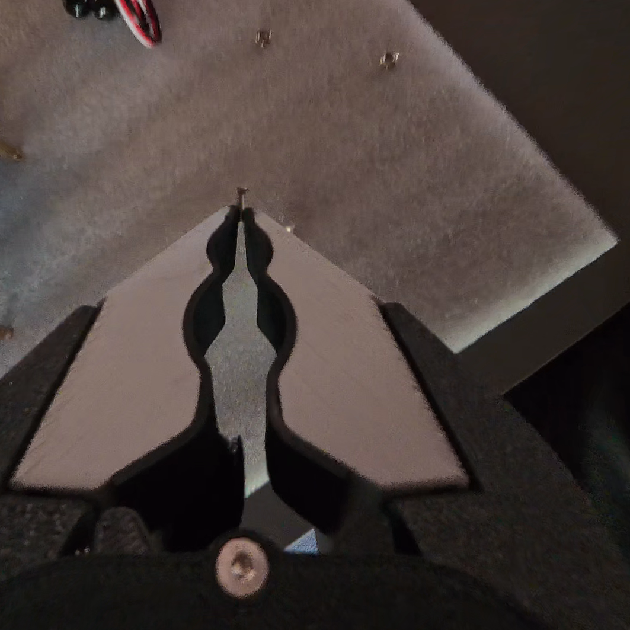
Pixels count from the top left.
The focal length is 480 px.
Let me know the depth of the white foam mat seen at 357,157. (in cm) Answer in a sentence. Its depth is about 16.6 centimetres.
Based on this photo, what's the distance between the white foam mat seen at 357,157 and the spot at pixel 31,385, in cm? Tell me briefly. Best guess: 12.9 centimetres.
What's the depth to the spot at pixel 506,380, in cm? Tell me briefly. Around 16.9 centimetres.
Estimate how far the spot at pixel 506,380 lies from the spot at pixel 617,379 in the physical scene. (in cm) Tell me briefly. Straight line: 3.2 centimetres.
